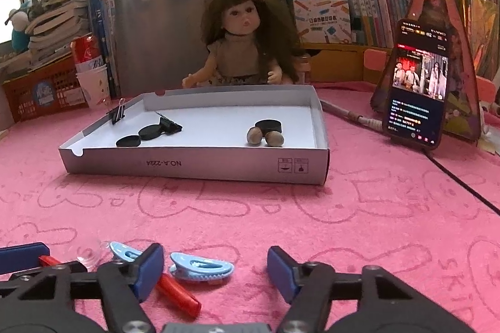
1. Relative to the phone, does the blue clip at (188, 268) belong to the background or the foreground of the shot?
the foreground
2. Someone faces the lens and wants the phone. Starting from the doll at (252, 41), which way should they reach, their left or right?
left
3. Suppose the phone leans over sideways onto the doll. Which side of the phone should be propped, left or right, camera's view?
left
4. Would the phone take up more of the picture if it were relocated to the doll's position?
no
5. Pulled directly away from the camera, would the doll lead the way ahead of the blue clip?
yes
